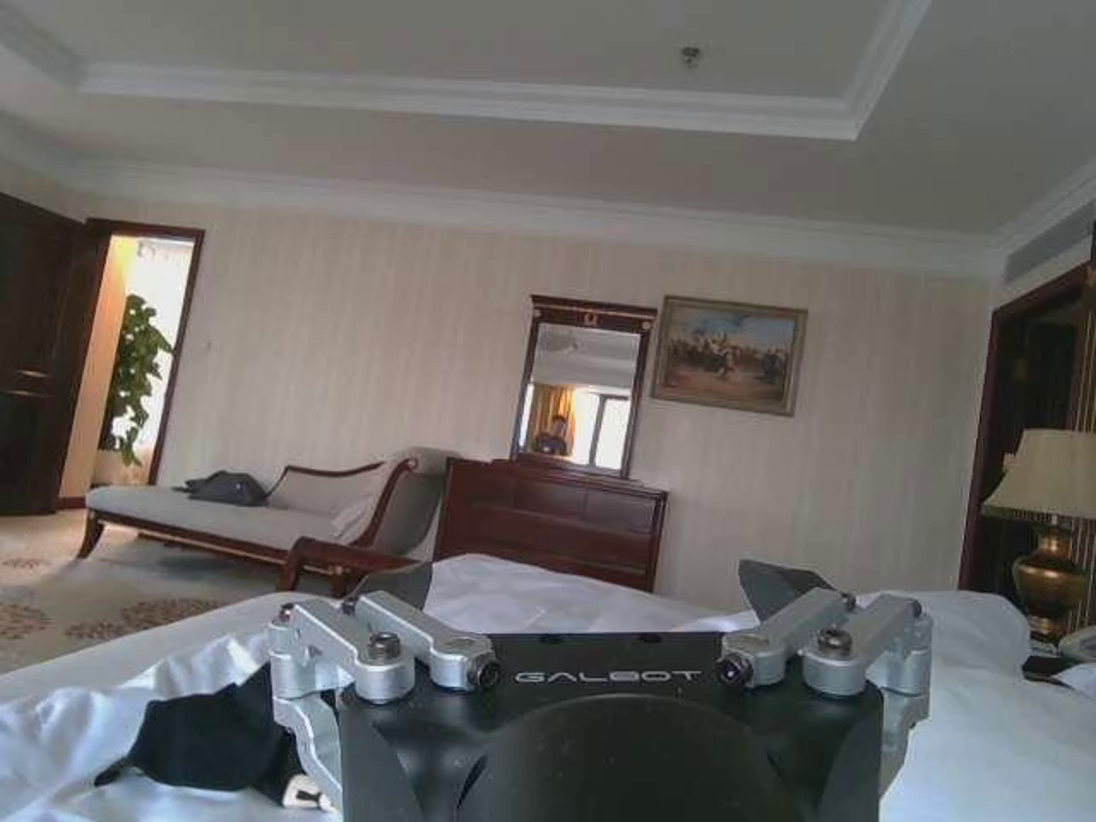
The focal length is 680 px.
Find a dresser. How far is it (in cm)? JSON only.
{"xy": [523, 512], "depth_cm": 334.2}
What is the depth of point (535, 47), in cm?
264.7
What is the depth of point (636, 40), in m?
2.52
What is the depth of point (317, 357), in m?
4.06
